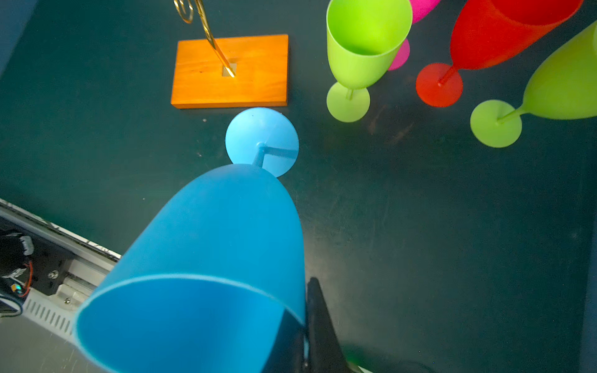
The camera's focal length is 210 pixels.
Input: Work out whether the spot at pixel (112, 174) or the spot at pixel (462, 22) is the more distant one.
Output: spot at pixel (112, 174)
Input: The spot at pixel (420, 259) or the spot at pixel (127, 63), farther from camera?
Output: spot at pixel (127, 63)
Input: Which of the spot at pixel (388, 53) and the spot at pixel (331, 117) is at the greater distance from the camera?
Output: spot at pixel (331, 117)
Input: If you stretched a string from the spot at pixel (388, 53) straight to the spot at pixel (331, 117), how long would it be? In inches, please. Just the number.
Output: 7
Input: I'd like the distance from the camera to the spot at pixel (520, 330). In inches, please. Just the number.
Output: 12
